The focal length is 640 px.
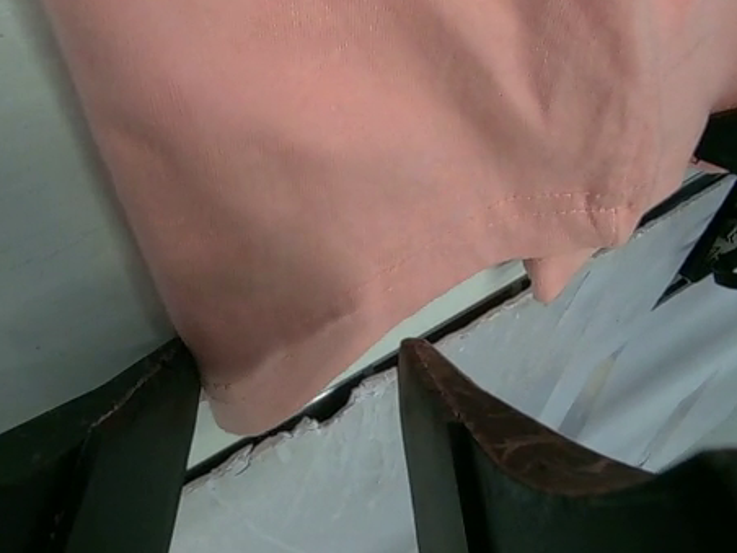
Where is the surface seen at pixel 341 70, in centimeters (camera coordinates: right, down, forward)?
(-0.5, -3.9, 12.0)

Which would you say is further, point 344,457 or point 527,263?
point 344,457

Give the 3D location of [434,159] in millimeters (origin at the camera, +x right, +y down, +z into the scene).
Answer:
(15, -27, 150)

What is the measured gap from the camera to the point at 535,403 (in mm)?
341

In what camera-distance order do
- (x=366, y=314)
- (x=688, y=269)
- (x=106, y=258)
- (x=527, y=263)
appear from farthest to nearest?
(x=688, y=269) → (x=527, y=263) → (x=366, y=314) → (x=106, y=258)

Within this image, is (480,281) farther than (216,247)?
Yes

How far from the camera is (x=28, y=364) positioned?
123 mm

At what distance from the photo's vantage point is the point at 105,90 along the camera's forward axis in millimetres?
93

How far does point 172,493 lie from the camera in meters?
0.121

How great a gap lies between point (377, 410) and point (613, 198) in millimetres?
101

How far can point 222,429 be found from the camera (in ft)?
0.585

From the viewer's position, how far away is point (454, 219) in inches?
6.73

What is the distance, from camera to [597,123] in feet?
0.526

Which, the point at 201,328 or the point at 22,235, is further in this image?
the point at 201,328

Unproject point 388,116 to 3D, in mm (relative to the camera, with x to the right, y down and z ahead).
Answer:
(4, -33, 133)

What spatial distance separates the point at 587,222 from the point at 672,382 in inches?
16.08

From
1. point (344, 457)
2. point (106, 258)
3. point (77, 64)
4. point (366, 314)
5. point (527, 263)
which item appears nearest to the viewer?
point (77, 64)

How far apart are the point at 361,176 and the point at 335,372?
5.9cm

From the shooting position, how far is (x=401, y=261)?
0.168 meters

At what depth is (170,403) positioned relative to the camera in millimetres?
119

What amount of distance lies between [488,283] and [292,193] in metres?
0.107

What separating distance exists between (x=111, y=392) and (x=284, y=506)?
144 mm
